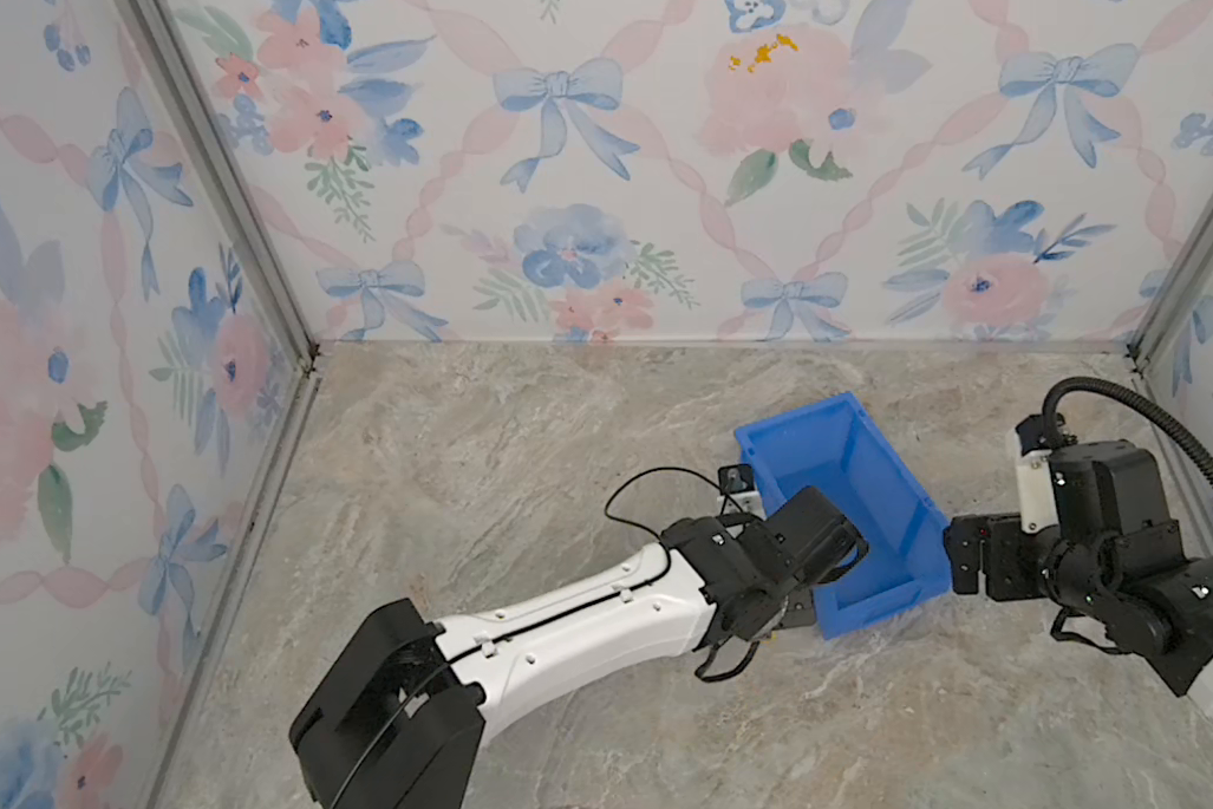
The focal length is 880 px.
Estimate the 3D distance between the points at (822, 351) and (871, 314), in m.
0.085
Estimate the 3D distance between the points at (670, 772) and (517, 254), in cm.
66.2
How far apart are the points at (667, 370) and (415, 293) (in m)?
0.357
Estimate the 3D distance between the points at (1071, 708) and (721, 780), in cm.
37.1
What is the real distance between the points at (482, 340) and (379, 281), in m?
0.156
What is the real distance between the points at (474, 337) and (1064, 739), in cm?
88.6
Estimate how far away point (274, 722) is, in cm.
89.4
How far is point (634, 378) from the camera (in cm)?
119.4
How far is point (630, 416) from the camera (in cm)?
115.3
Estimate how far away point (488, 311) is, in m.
1.213
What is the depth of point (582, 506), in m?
1.065
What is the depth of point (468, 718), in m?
0.448
